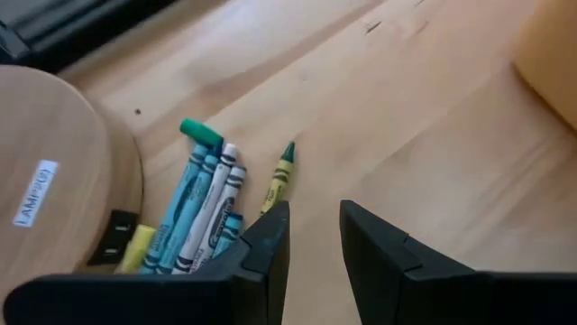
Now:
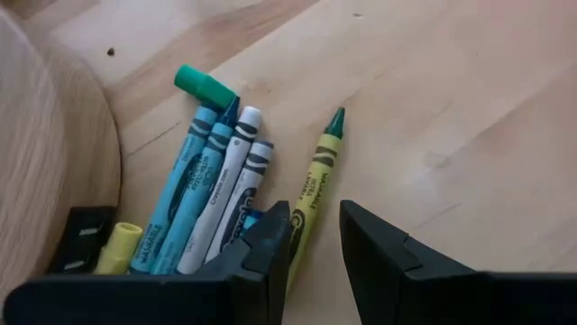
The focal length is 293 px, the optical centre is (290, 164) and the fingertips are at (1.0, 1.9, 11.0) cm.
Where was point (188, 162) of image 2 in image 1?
[188, 181]
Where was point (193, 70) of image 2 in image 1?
[192, 121]
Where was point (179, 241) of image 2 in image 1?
[181, 235]
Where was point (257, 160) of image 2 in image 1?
[234, 179]
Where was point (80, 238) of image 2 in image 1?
[116, 232]
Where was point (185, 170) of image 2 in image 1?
[186, 187]
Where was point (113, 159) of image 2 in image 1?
[138, 181]
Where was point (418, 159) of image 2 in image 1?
[348, 175]
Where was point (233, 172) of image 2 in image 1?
[218, 187]
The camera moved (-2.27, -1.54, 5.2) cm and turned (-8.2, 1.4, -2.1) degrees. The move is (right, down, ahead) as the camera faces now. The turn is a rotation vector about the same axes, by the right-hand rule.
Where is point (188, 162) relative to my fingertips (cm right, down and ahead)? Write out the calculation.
In image 1: (188, 181)
Lens distortion: small
With the camera's turn undone = (188, 181) rotated by (8.2, -1.4, 2.1) degrees = (180, 135)
Disparity in y = 135 - 162 = -27 px
Pixels from centre = 135 - 164 = -29 px
Depth = (focal length · move down - pixels from centre · move ahead) / disparity = (293 · (-1.54) - (-29) · 5.2) / (-27) = (-451.22 - (-150.8)) / (-27) = -300.42 / (-27) = 11.1 cm
Right of the camera = (x - centre x) · depth / focal length = (188 - 290) · 11.1 / 293 = -3.9 cm
Down from the camera = (y - centre y) · depth / focal length = (162 - 164) · 11.1 / 293 = -0.1 cm
Offset = (right, down, depth) - fingertips = (-3.9, -0.1, 11.1) - (1.0, 1.9, 11.0) = (-4.9, -2.0, 0.1) cm
Between the fingers? no
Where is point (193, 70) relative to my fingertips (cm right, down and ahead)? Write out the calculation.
In image 1: (192, 121)
Lens distortion: small
With the camera's turn undone = (192, 121) rotated by (8.2, -1.4, 2.1) degrees = (183, 72)
Disparity in x = 183 - 193 = -10 px
Pixels from centre = 183 - 290 = -107 px
Depth = (focal length · move right - pixels from centre · move ahead) / disparity = (293 · (-2.27) - (-107) · 5.2) / (-10) = (-665.11 - (-556.4)) / (-10) = -108.71 / (-10) = 10.9 cm
Right of the camera = (x - centre x) · depth / focal length = (193 - 290) · 10.9 / 293 = -3.6 cm
Down from the camera = (y - centre y) · depth / focal length = (70 - 164) · 10.9 / 293 = -3.5 cm
Offset = (right, down, depth) - fingertips = (-3.6, -3.5, 10.9) - (1.0, 1.9, 11.0) = (-4.6, -5.4, -0.1) cm
Between the fingers? no
